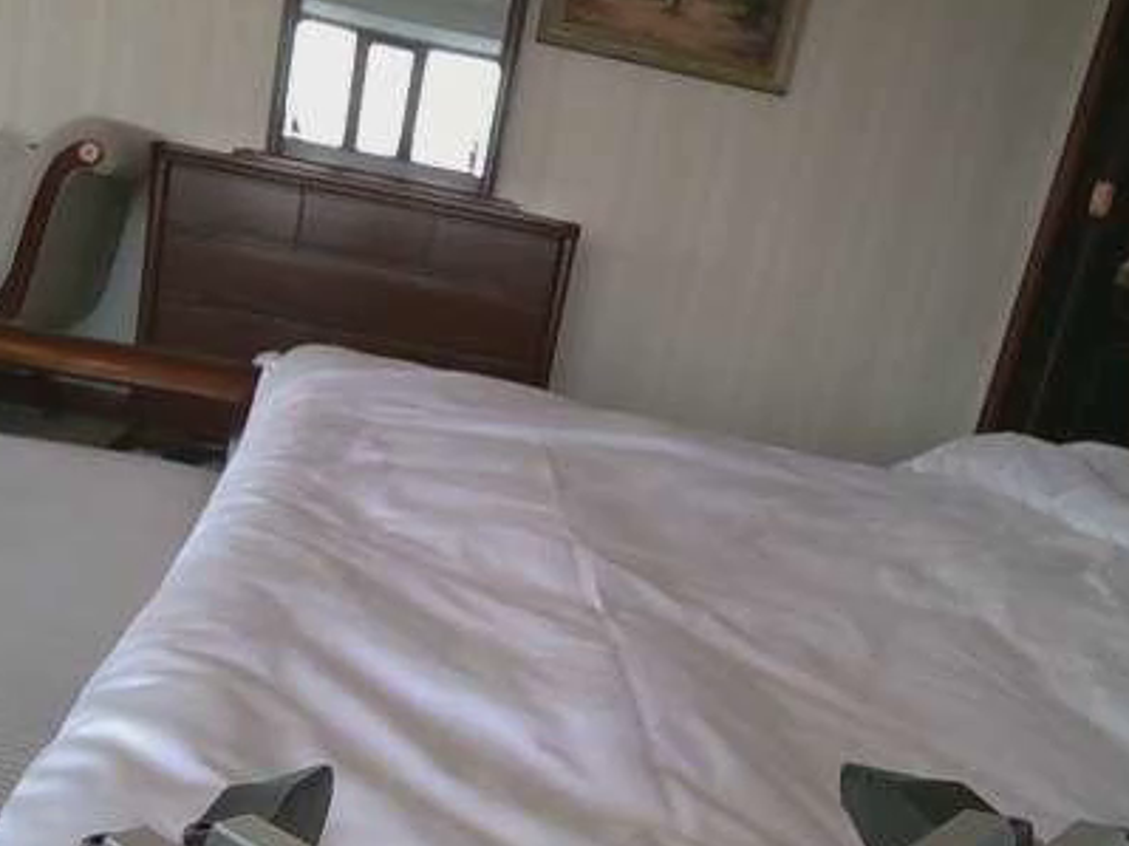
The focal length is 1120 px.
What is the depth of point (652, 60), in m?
3.388
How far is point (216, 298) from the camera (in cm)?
300.6
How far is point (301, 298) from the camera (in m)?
3.029
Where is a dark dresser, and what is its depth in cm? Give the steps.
Position in the image: (270, 250)
Edge pixels: (148, 239), (560, 313)
Apparent span = √((560 − 148)² + (313 − 239)²) = 419 px
Actual span ≈ 112.3 cm
Depth = focal length × actual span ÷ apparent span = 1120 × 112.3 ÷ 419 = 300.2 cm
